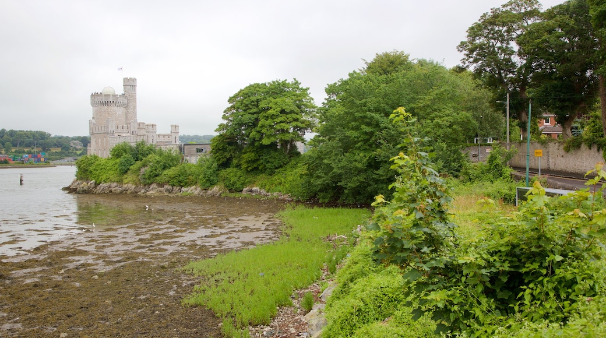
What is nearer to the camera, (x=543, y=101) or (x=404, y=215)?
(x=404, y=215)

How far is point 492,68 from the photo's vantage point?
120 feet

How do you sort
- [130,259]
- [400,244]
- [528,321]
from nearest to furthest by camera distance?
[528,321], [400,244], [130,259]

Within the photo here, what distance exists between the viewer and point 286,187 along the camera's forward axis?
37.9m

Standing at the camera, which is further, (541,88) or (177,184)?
(177,184)

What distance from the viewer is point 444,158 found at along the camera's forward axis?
23.4 meters

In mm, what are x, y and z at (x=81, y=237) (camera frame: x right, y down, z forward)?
(-12087, 3742, 20500)

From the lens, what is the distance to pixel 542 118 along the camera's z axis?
39906mm

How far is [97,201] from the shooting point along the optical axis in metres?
40.5

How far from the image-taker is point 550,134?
5956cm

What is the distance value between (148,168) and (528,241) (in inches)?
1958

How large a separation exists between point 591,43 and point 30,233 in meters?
39.3

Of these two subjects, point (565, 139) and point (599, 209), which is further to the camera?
point (565, 139)

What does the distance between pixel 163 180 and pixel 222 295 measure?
39.7 metres

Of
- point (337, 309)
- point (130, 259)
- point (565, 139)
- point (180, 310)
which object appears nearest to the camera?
point (337, 309)

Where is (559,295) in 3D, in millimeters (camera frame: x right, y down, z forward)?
(2722, 1338, 3977)

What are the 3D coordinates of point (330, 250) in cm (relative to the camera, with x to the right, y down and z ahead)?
(104, 312, 1438)

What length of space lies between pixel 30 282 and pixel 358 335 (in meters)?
11.9

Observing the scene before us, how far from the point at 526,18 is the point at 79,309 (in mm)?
41302

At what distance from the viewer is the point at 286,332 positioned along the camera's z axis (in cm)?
819

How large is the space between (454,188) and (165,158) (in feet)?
131

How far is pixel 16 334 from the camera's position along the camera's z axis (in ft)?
28.6

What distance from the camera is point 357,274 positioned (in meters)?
8.86
